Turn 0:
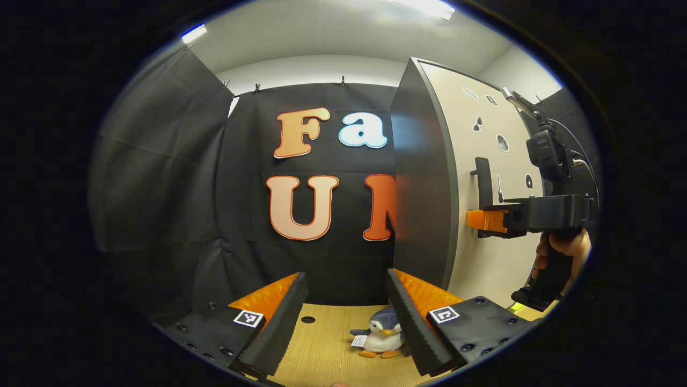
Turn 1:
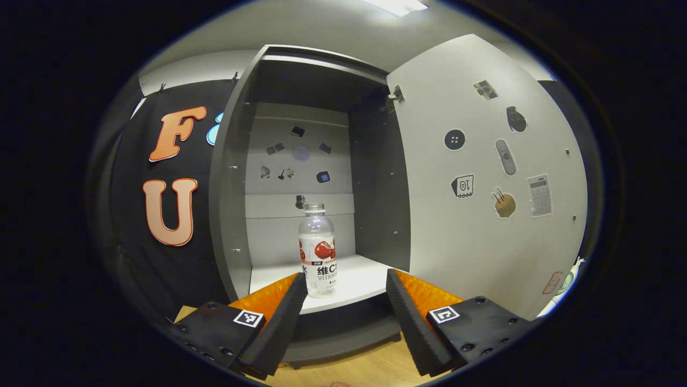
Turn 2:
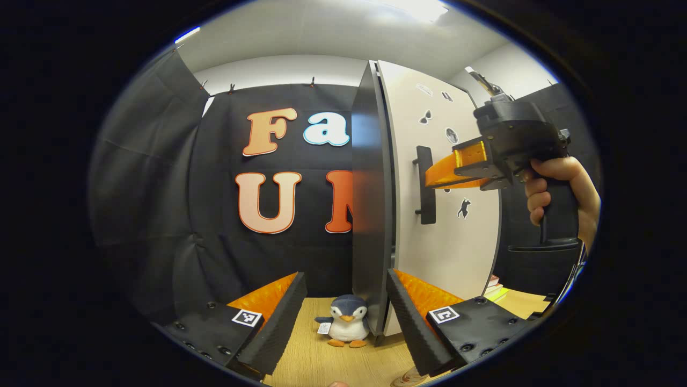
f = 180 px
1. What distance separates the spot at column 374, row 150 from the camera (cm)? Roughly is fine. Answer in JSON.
{"result_cm": 38}
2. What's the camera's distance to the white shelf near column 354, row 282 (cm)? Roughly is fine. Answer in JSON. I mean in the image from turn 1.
{"result_cm": 34}
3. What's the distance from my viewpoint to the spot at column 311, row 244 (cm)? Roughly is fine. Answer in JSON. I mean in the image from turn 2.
{"result_cm": 74}
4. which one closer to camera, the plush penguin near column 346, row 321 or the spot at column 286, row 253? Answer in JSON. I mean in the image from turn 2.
{"result": "plush penguin near column 346, row 321"}
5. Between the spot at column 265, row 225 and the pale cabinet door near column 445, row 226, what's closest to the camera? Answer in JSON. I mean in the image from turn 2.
{"result": "pale cabinet door near column 445, row 226"}
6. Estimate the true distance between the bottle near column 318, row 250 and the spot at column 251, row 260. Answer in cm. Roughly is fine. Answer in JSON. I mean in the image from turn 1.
{"result_cm": 31}
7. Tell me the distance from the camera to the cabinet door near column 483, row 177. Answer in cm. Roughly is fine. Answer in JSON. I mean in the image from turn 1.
{"result_cm": 20}
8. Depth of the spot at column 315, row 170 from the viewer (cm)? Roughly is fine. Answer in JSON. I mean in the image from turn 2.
{"result_cm": 77}
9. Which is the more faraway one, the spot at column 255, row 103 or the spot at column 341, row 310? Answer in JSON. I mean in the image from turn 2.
{"result": "spot at column 255, row 103"}
